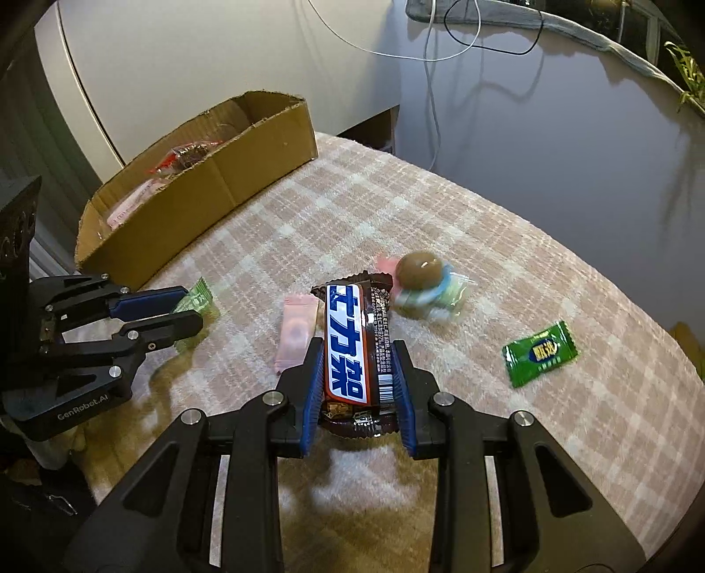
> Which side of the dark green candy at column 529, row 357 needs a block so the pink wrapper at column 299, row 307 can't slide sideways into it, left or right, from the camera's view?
left
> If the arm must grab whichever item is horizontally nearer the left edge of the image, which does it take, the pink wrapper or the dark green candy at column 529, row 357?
the pink wrapper
